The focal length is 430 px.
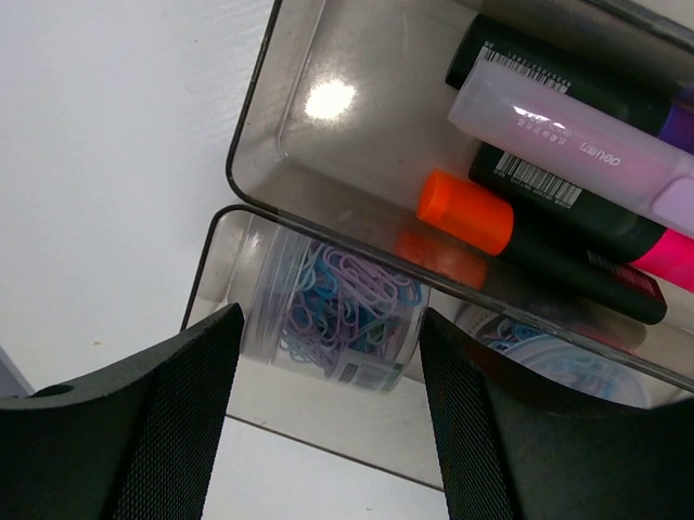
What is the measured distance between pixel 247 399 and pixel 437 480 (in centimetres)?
11.7

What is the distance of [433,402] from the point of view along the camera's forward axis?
125mm

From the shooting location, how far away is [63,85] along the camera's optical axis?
0.16m

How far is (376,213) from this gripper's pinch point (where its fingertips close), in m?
0.04

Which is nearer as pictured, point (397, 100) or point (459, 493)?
point (459, 493)

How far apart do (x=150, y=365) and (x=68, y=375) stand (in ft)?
0.58

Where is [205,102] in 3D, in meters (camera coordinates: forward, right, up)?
(0.162, -0.054, 0.062)

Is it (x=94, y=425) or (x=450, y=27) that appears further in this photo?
(x=450, y=27)

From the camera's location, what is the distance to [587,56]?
0.454 feet

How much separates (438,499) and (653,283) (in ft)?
0.55

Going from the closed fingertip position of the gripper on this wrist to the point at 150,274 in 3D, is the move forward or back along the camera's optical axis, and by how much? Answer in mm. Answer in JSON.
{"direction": "forward", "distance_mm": 47}

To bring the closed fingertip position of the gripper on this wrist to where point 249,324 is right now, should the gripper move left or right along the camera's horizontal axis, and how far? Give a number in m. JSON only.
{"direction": "left", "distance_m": 0.025}

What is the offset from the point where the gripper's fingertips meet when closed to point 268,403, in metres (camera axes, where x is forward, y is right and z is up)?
(0.074, -0.035, -0.057)

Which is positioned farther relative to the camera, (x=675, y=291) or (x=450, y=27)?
(x=675, y=291)

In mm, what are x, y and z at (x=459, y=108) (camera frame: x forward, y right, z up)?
(141, 38, 51)

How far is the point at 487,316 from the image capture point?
148 millimetres

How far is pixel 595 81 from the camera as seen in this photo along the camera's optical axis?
137 mm

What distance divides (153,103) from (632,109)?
0.17 metres

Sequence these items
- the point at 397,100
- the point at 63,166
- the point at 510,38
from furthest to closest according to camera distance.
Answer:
the point at 63,166
the point at 397,100
the point at 510,38

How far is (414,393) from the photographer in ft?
0.70

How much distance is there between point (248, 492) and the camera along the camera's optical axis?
0.25 metres

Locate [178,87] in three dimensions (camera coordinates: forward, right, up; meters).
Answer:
(0.161, -0.064, 0.067)

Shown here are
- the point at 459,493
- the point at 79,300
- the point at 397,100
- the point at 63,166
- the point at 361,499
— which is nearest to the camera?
the point at 459,493

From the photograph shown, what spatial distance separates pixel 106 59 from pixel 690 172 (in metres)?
0.20

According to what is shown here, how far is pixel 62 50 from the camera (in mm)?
158

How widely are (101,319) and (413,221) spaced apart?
0.523ft

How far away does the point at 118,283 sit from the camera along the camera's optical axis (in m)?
0.20
